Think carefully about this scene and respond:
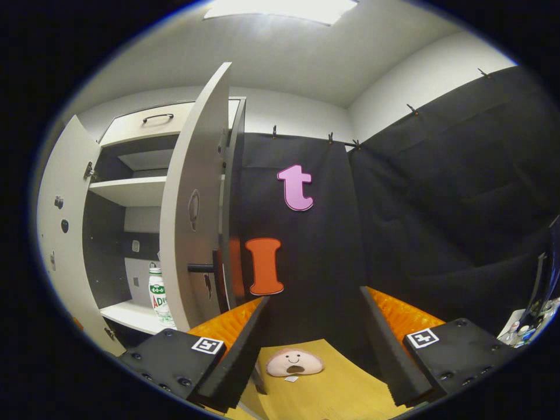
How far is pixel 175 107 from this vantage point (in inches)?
16.91

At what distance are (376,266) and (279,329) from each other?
623 mm

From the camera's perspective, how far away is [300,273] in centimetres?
83.4

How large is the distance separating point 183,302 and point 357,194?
1078 mm

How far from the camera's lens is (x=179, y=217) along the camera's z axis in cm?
14.8

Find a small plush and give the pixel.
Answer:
(294, 363)

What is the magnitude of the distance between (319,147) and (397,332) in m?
1.172

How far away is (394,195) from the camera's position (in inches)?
31.42

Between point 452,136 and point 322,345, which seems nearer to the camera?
point 452,136

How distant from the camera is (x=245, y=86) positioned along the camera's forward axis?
1764 mm

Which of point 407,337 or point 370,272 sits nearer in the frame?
point 407,337

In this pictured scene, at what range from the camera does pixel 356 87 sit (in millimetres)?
1651

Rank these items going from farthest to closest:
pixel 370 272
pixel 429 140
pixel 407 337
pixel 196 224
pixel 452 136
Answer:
pixel 370 272
pixel 429 140
pixel 452 136
pixel 196 224
pixel 407 337

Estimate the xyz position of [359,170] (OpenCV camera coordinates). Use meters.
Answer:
(0.483, -0.285, 1.049)

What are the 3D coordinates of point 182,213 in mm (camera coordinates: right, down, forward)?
(-90, 3, 155)

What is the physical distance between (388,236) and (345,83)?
2.048 m

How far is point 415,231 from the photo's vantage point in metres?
0.659

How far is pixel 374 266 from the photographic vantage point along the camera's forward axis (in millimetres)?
839
